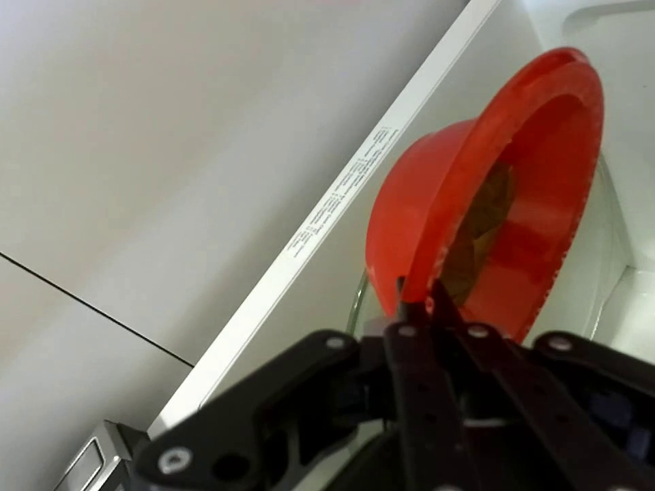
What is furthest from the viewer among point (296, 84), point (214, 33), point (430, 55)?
point (430, 55)

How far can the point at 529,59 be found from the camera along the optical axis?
0.412 meters

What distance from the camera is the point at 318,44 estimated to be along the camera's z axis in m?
0.367

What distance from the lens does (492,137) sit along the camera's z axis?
0.143 m

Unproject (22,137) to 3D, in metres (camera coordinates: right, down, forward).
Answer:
(-0.168, -0.059, 0.276)

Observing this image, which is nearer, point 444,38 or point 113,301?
point 113,301

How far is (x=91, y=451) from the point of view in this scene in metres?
0.304

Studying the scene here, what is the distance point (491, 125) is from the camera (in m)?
0.144

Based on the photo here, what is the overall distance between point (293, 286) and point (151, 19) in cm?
18.6

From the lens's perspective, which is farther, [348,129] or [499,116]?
[348,129]

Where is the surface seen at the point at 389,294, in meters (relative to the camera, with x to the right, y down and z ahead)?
(0.021, 0.016, 0.166)

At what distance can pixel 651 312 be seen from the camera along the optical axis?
605mm

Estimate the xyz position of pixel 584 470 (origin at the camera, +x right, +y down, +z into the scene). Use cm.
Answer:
(3.8, 3.3, 7.4)

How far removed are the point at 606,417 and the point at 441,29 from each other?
39.2 cm

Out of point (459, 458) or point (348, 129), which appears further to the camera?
point (348, 129)

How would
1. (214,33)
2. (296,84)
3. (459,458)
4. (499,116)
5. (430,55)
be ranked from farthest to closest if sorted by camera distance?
1. (430,55)
2. (296,84)
3. (214,33)
4. (499,116)
5. (459,458)

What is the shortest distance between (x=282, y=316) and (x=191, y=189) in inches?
4.14

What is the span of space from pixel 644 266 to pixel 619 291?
4.1 cm

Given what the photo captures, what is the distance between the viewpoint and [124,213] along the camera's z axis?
0.318 m

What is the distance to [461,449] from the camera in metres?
0.079

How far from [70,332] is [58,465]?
0.094 meters

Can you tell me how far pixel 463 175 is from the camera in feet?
0.462

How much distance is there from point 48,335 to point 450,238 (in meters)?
0.273
